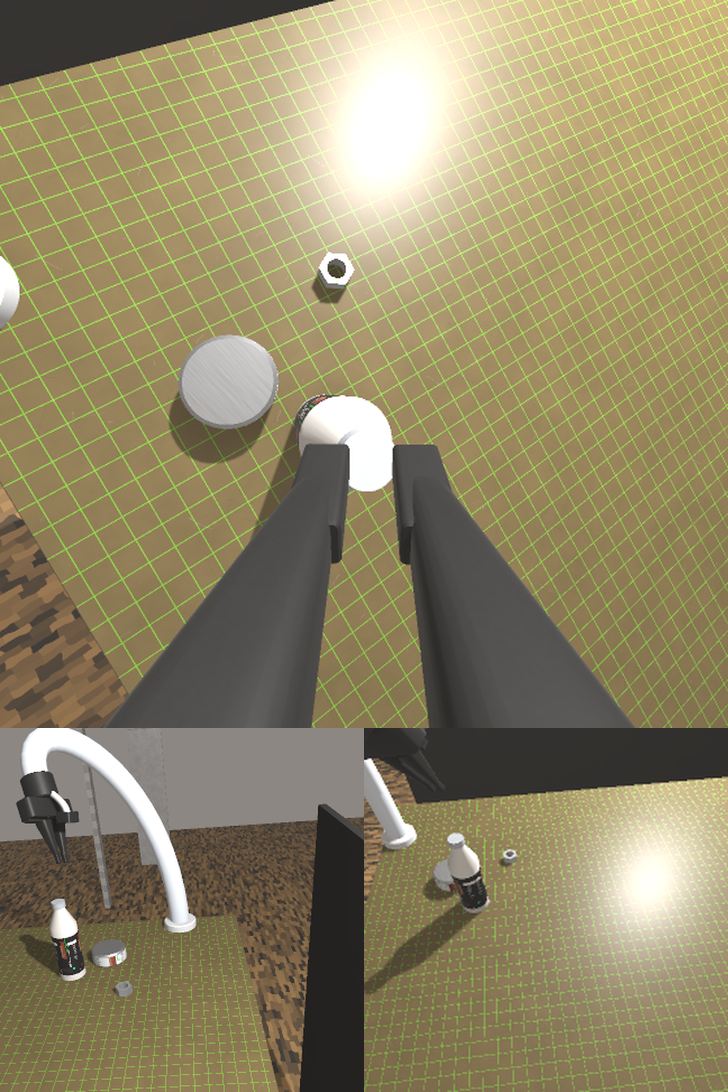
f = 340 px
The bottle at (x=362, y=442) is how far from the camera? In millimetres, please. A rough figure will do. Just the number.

169

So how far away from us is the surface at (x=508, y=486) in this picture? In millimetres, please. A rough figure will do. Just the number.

398

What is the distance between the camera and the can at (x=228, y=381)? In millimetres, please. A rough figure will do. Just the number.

305

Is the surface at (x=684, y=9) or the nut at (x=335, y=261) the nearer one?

nut at (x=335, y=261)

